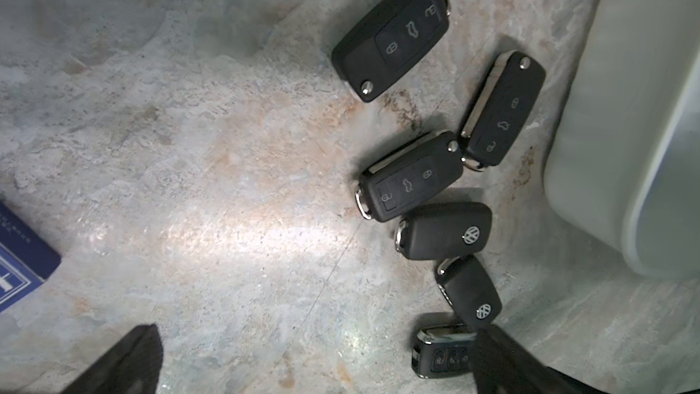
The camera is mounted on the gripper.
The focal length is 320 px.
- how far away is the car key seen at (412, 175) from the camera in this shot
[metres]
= 0.181
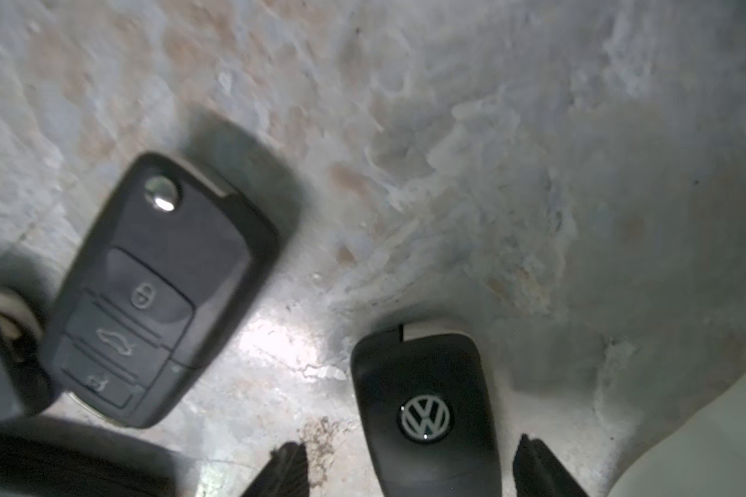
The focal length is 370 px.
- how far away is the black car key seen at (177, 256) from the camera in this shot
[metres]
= 0.085
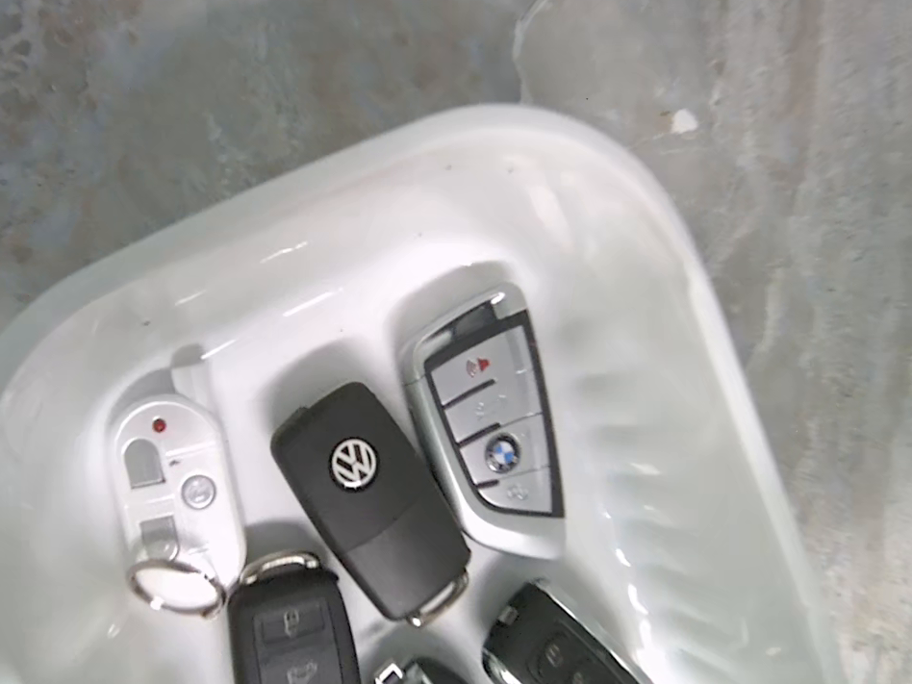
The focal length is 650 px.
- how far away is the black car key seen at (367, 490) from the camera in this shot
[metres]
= 0.174
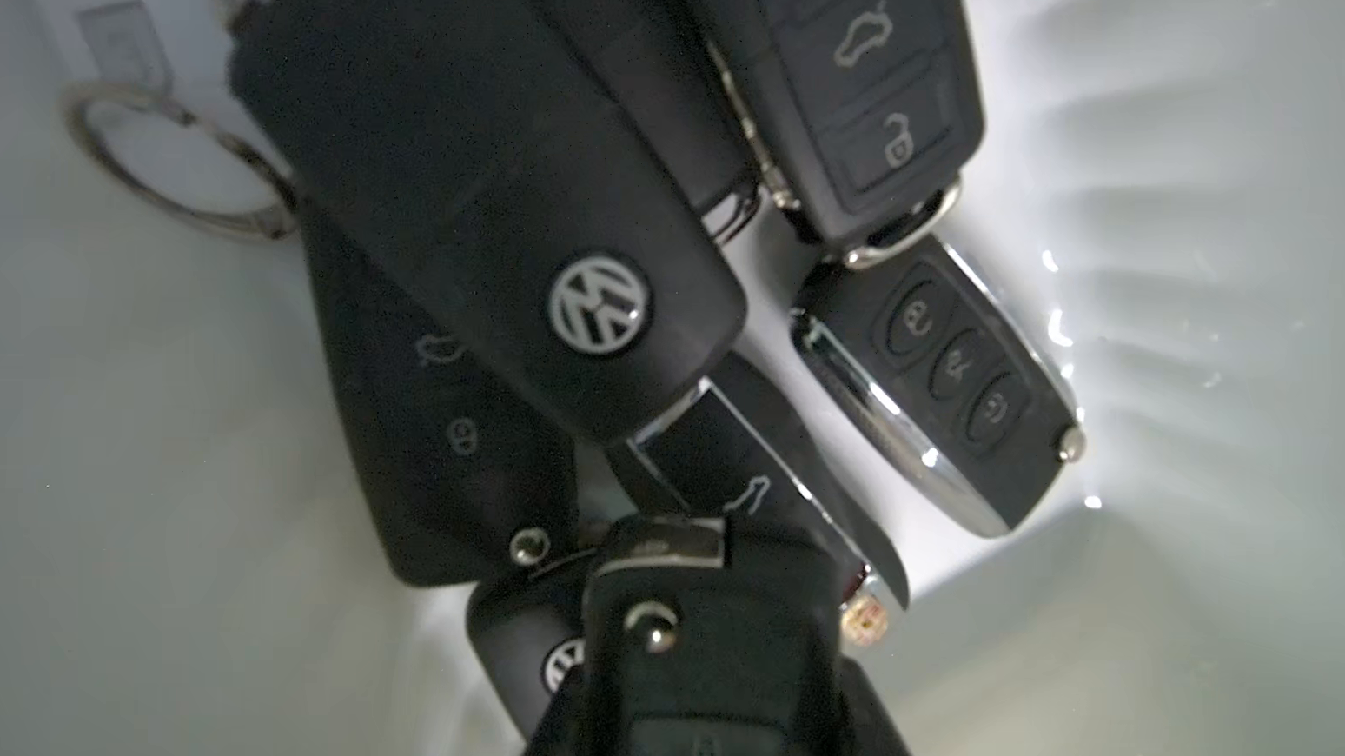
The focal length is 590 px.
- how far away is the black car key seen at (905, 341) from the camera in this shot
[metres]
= 0.096
